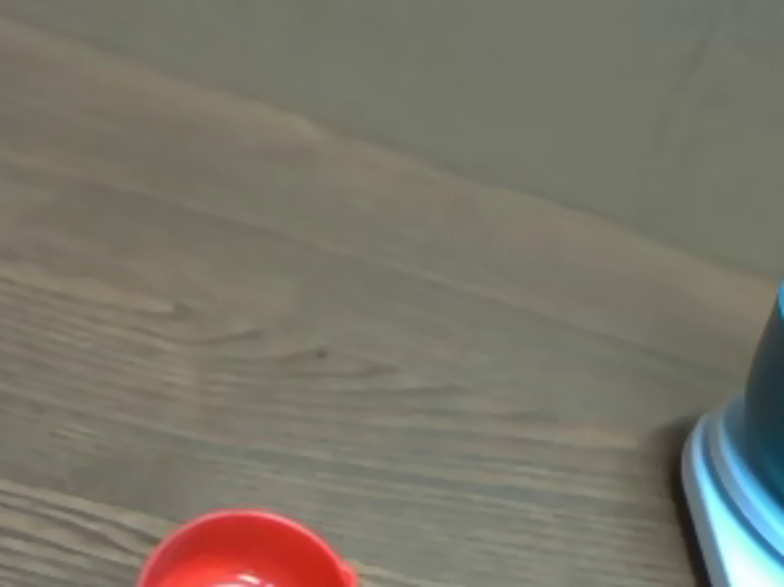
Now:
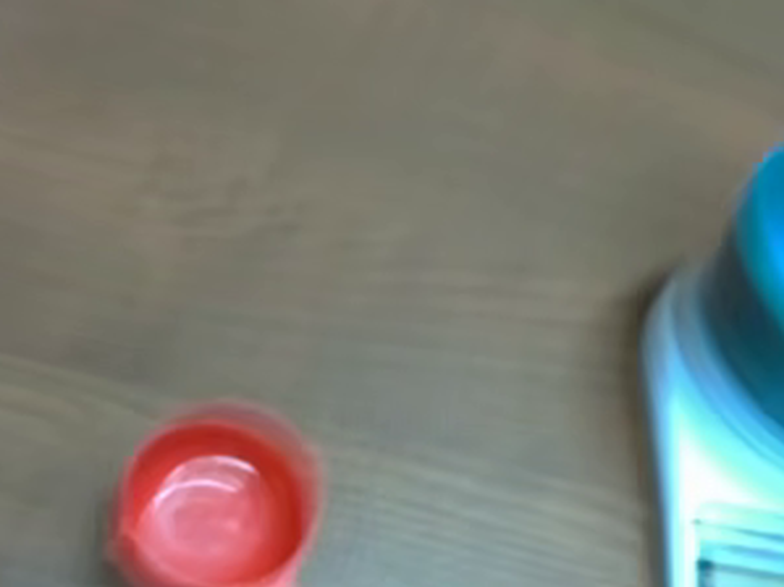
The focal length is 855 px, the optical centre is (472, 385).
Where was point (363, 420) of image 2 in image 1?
[393, 555]
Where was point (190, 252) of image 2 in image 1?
[207, 390]
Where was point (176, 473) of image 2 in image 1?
[197, 585]
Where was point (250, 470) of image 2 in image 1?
[277, 586]
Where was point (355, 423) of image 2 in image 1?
[385, 557]
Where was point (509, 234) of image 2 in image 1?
[529, 386]
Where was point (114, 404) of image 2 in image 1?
[121, 531]
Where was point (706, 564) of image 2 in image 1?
out of view
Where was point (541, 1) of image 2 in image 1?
[535, 199]
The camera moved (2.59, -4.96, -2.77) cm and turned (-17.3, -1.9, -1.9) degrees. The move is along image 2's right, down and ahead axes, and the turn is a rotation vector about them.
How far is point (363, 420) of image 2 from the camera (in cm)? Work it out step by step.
Same point in image 1: (393, 555)
Lens distortion: small
Without the rotation = (393, 555) rotated by (17.3, 1.9, 1.9) degrees = (421, 292)
Parallax in y = 292 - 420 = -128 px
Pixels from centre = 292 - 385 = -93 px
Depth = (focal length · move down - pixels from centre · move ahead) / parallax = (855 · (-4.96) - (-93) · (-2.77)) / (-128) = (-4240.8 - 257.61) / (-128) = -4498.41 / (-128) = 35.1 cm
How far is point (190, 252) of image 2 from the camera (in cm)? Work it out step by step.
Same point in image 1: (207, 390)
Lens distortion: small
Without the rotation = (207, 390) rotated by (17.3, 1.9, 1.9) degrees = (231, 117)
Parallax in y = 117 - 252 = -135 px
Pixels from centre = 117 - 385 = -268 px
Depth = (focal length · move down - pixels from centre · move ahead) / parallax = (855 · (-4.96) - (-268) · (-2.77)) / (-135) = (-4240.8 - 742.36) / (-135) = -4983.16 / (-135) = 36.9 cm
